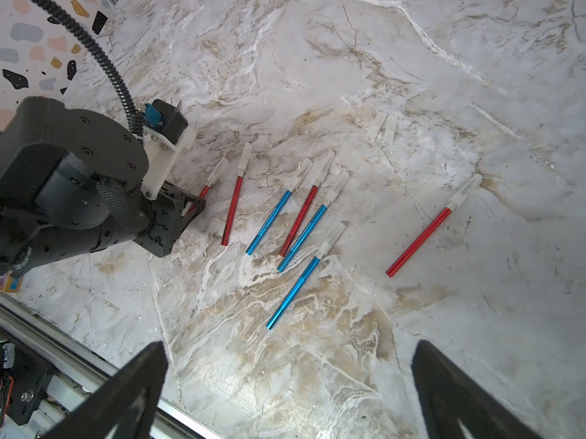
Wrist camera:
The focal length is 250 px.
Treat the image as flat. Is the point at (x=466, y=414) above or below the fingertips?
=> below
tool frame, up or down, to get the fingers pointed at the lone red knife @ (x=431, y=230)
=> down
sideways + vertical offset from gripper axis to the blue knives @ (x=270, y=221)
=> 1.1in left / 2.8in down
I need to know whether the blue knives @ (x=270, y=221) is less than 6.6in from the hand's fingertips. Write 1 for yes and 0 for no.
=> 0
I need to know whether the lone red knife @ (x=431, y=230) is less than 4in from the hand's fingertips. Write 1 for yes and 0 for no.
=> 0
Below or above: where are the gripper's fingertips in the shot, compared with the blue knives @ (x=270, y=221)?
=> below
